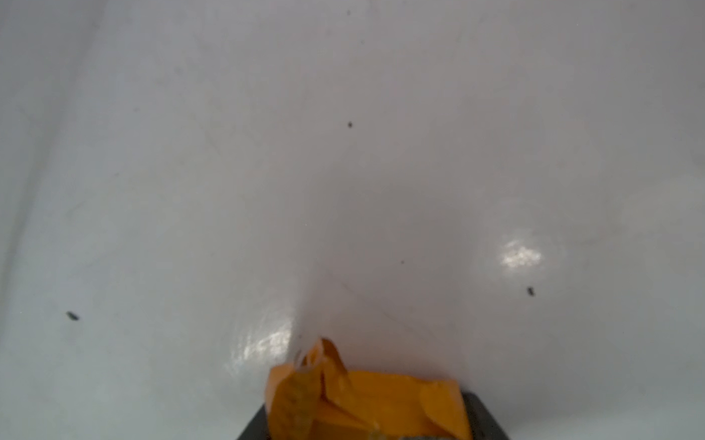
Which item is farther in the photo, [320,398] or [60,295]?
[60,295]

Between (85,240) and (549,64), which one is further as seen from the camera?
(85,240)

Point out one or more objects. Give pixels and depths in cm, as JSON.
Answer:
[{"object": "table", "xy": [367, 146], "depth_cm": 7.7}]

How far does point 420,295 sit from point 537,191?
1.44 inches

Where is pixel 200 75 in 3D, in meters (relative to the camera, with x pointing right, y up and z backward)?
(-0.034, 0.030, -0.077)

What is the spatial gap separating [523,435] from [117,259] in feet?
0.401

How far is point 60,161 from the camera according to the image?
0.088 meters

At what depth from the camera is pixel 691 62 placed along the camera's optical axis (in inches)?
2.52

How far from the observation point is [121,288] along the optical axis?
9.6 cm

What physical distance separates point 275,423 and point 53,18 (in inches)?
3.87

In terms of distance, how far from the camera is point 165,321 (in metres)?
0.098

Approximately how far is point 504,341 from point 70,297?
121 mm

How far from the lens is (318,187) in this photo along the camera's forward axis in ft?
0.267

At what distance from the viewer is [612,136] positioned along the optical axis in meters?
0.070

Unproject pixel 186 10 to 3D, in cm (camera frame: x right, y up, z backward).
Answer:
(-3.5, 4.2, -7.4)

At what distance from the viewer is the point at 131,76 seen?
0.079 m

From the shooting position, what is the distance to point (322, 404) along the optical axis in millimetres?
76
